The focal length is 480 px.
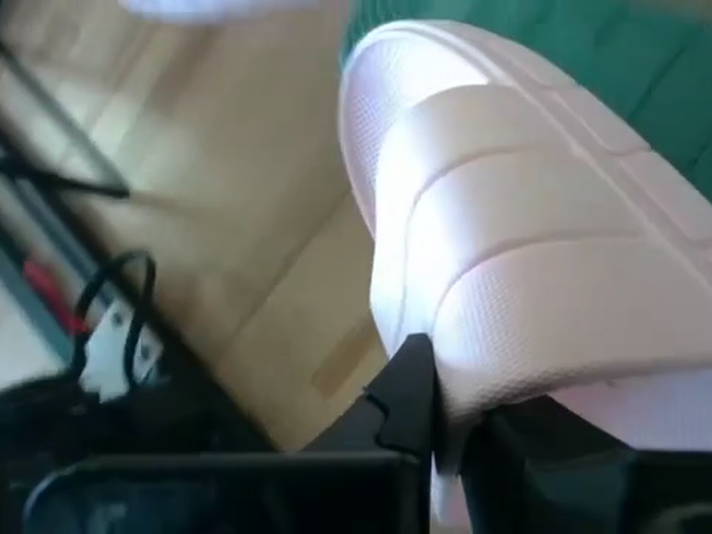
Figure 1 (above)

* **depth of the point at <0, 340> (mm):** 343
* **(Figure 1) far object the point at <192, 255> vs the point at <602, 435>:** point at <192, 255>
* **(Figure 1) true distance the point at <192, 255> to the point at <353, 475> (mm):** 298
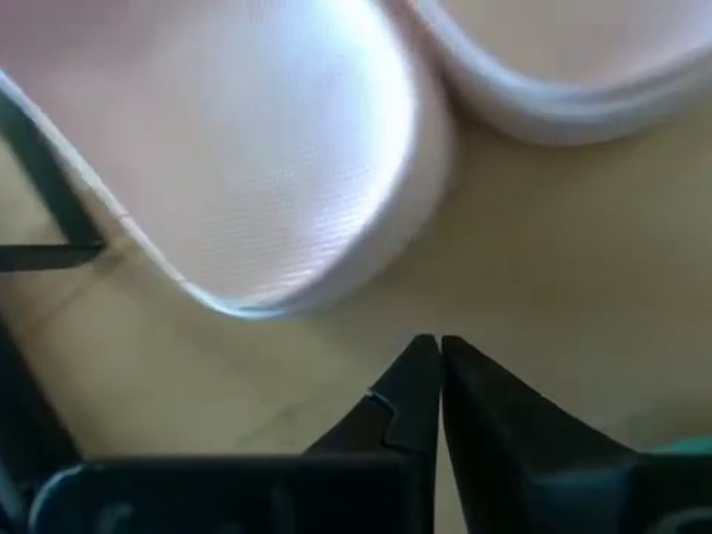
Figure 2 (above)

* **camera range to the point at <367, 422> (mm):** 66
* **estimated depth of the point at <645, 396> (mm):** 100
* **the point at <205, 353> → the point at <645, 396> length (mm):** 106
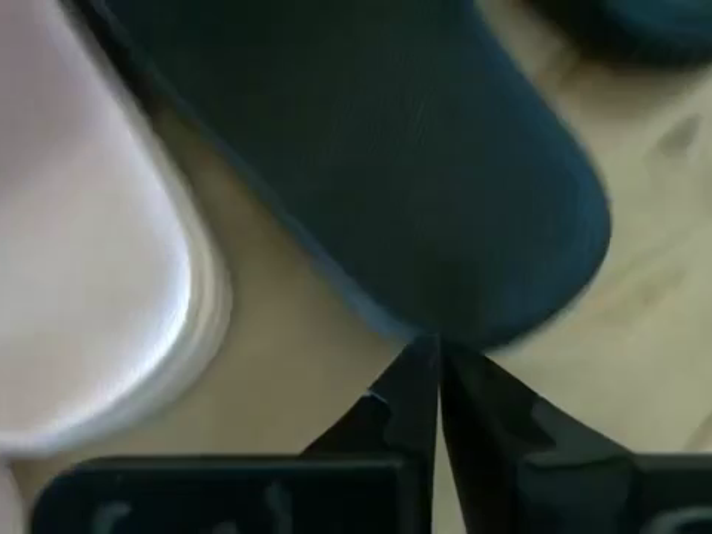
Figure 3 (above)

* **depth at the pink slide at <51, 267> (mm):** 131
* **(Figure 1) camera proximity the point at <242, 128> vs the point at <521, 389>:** point at <521, 389>
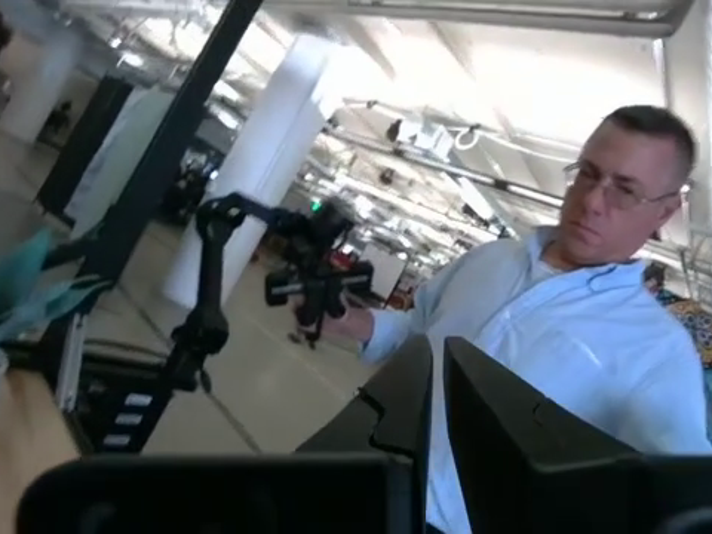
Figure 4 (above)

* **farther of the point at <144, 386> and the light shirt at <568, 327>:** point at <144, 386>
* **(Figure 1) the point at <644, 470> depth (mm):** 33
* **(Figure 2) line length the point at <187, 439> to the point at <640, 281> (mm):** 119
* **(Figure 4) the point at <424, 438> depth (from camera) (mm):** 64
